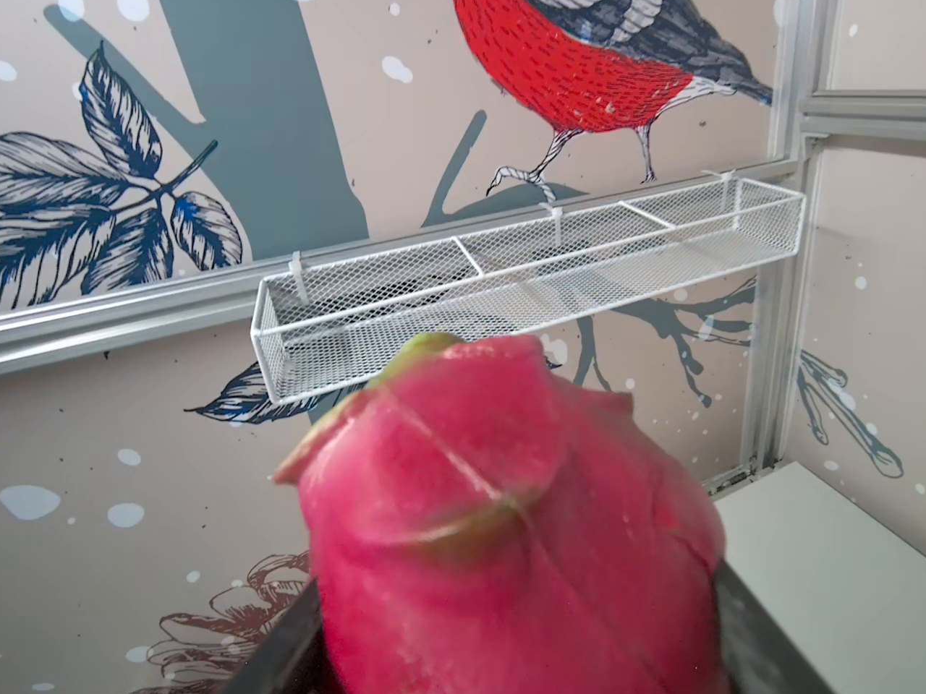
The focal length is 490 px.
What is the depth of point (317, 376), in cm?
32.0
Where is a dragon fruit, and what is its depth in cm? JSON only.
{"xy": [516, 539], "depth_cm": 6.7}
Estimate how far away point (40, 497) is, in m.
0.367
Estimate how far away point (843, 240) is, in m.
0.533
